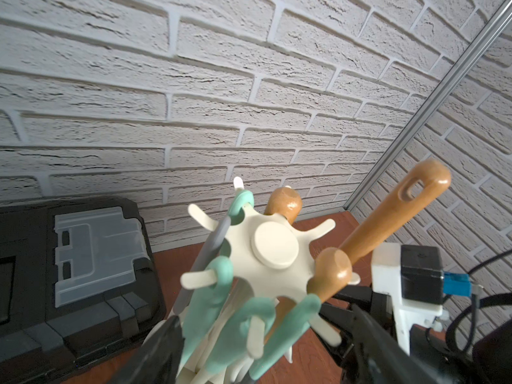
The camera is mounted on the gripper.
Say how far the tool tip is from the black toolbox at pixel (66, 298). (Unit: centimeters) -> 29.4 cm
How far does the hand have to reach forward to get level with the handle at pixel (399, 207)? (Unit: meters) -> 0.051 m
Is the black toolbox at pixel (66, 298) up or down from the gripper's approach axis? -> Down
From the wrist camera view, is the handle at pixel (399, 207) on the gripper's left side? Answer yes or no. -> No
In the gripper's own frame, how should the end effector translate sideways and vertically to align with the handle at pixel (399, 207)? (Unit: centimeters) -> 7.8 cm to the right, 2.5 cm up
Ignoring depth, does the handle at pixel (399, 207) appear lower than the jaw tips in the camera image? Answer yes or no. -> No
